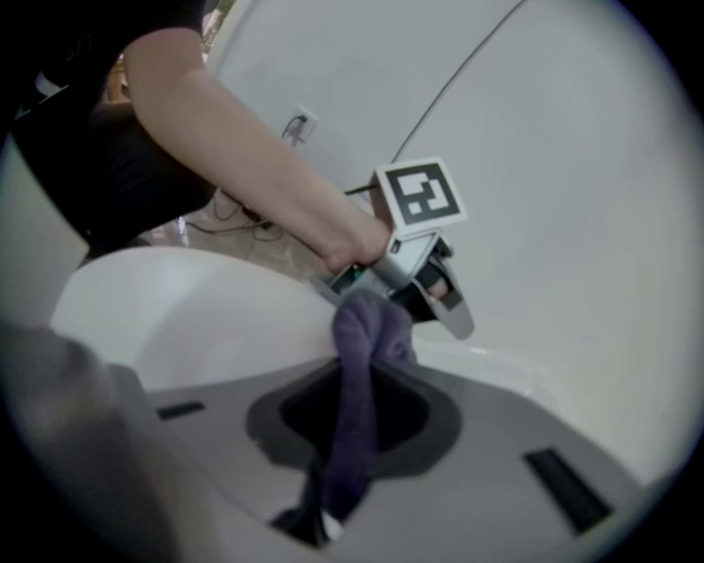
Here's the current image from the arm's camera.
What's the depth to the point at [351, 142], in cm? 43.5 centimetres
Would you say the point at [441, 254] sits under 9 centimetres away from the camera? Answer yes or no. No
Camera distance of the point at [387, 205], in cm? 12.1 centimetres
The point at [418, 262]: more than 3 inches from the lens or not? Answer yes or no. Yes
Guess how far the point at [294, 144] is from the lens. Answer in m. 0.468 metres
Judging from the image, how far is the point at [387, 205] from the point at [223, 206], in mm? 729 millimetres
